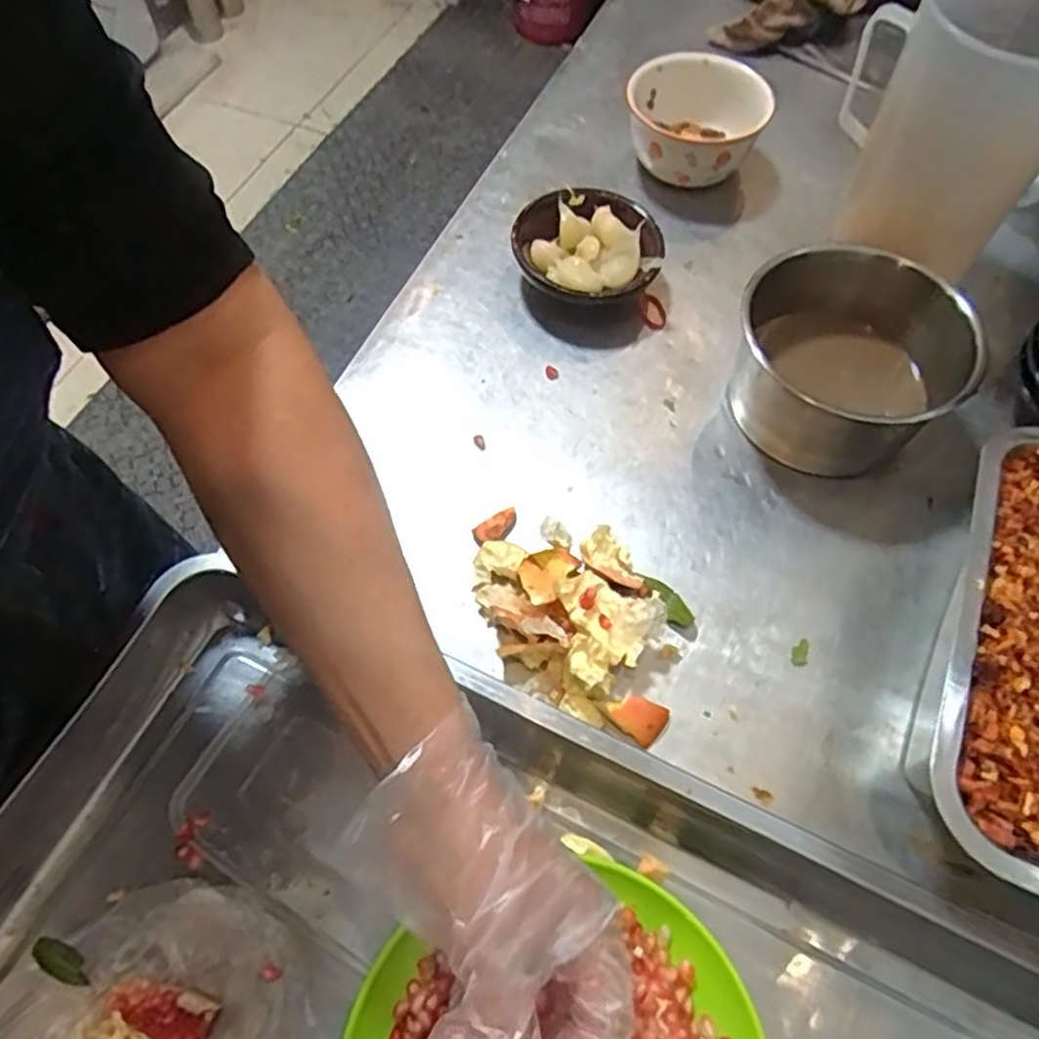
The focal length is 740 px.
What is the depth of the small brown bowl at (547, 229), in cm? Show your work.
Edge pixels: (511, 245), (665, 245)
Physical size ≈ 12.6 cm
Size in pixels = 665 - 511 = 154 px
Distance from the camera = focal length * physical size / size in pixels = 740 * 12.6 / 154 = 60.5 cm
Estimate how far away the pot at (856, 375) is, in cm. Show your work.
Edge pixels: (735, 360), (987, 360)
Physical size ≈ 18.0 cm
Size in pixels = 987 - 735 = 252 px
Distance from the camera = focal length * physical size / size in pixels = 740 * 18.0 / 252 = 52.9 cm
